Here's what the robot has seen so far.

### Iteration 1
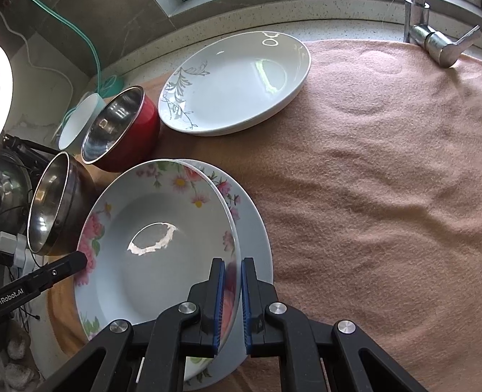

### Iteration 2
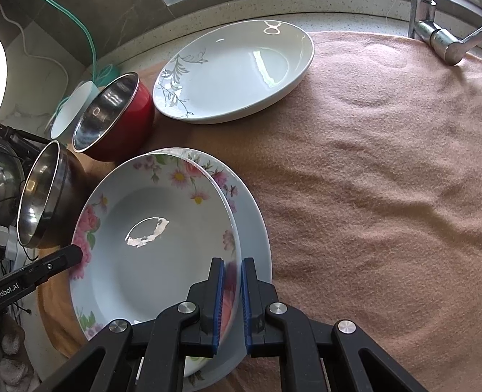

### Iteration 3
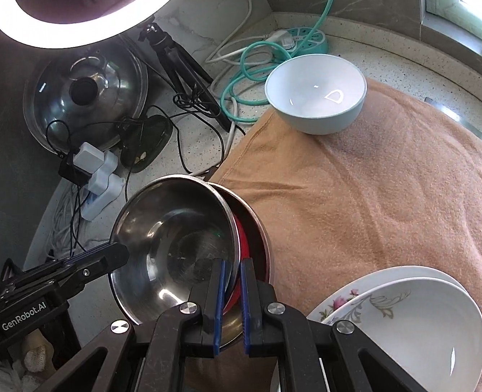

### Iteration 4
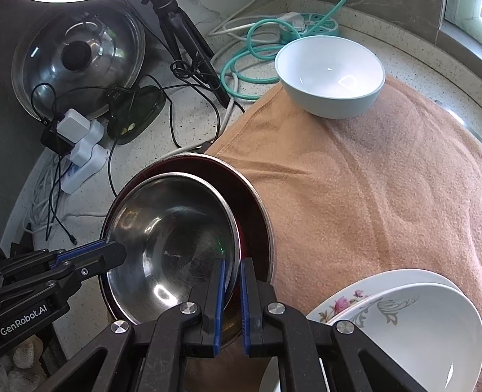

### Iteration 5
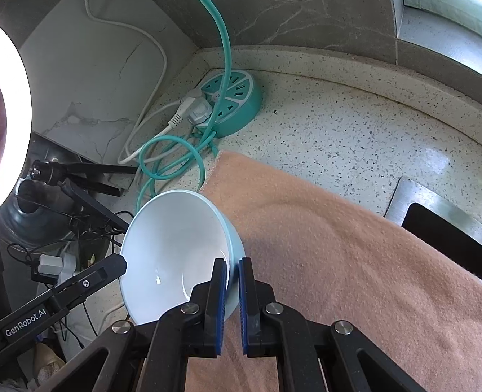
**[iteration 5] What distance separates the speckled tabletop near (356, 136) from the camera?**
8.7 inches.

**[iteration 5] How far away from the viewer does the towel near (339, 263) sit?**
6.3 inches.

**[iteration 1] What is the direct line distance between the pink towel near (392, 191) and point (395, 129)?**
2.3 inches.

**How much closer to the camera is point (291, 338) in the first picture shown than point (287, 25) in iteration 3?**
14.1 inches.

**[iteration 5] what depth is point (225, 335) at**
6.9 inches.

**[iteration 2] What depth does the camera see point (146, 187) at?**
7.1 inches.

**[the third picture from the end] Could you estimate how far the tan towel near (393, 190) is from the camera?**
7.3 inches.

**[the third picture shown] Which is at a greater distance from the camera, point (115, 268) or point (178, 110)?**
Point (178, 110).

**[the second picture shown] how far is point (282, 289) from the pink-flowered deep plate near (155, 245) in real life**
4.2 inches.

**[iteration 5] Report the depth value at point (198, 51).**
14.4 inches.

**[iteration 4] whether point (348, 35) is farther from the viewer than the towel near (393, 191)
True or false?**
True.

